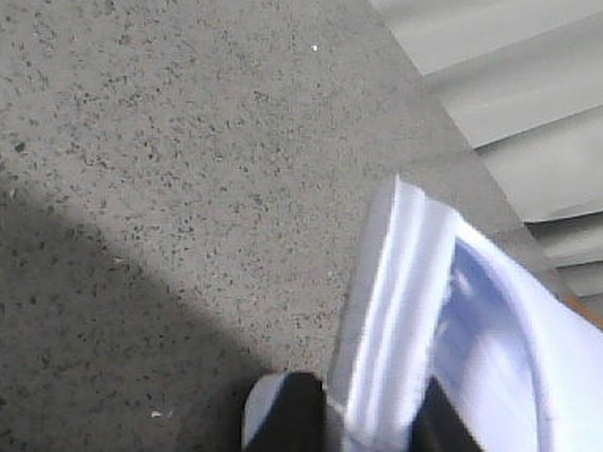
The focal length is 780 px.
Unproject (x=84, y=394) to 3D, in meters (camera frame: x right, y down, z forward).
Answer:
(-0.077, 0.060, 0.286)

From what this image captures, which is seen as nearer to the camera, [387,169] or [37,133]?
[37,133]

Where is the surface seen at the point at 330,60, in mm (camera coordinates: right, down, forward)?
(20, -112, 525)

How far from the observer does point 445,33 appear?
2.097 feet

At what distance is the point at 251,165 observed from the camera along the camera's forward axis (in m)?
0.411

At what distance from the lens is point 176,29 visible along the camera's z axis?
0.378m

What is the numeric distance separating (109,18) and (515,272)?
24.3 centimetres

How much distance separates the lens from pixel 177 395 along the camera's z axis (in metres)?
0.326

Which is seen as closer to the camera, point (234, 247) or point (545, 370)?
point (545, 370)

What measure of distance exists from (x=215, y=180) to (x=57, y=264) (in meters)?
0.109

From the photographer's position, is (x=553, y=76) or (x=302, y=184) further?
(x=553, y=76)

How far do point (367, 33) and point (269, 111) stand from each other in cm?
18.6

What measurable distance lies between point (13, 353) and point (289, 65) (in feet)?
0.867

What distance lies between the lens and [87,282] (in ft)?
0.976

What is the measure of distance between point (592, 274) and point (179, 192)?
0.829m

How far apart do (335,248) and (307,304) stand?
0.179 ft

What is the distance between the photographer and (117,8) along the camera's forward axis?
0.345 m

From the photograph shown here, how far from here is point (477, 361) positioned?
0.165m

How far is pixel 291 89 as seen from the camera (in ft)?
1.536

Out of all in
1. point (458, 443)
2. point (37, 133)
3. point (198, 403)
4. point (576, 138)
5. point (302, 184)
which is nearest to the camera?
point (458, 443)

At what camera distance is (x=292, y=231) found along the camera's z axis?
0.434m

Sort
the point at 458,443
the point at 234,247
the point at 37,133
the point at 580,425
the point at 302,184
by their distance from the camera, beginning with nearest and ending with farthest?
1. the point at 458,443
2. the point at 580,425
3. the point at 37,133
4. the point at 234,247
5. the point at 302,184

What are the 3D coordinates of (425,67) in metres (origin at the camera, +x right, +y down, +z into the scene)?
(0.109, -0.140, 0.676)
